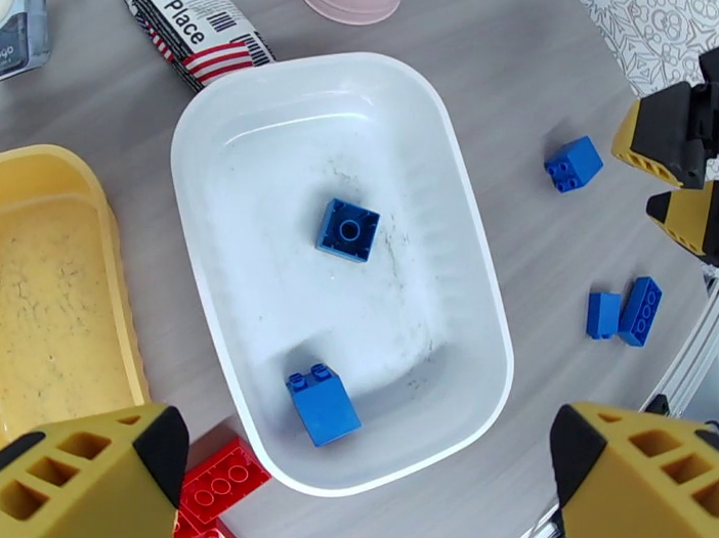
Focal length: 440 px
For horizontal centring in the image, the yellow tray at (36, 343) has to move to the right.
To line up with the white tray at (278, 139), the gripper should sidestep left.
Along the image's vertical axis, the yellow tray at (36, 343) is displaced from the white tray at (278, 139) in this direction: down.
